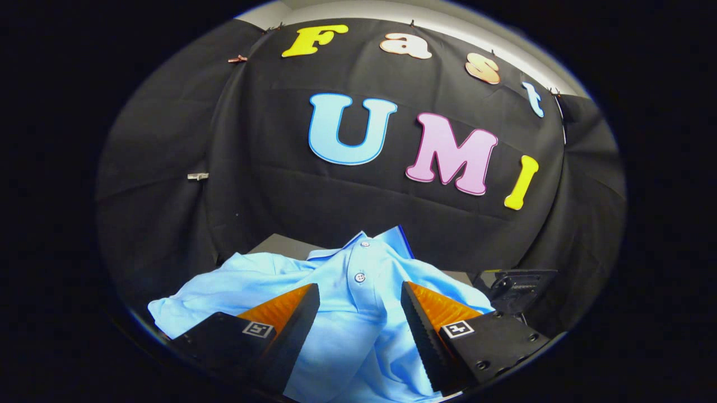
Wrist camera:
which farther point (382,81) vs point (452,229): Point (452,229)
point (382,81) to point (367,149) straight line: 337 millimetres
point (387,150) distance from lens: 650 millimetres
point (328,171) observed depth: 670 millimetres
point (357,111) distance from viewpoint: 588 millimetres
point (251,137) z-depth: 607 millimetres
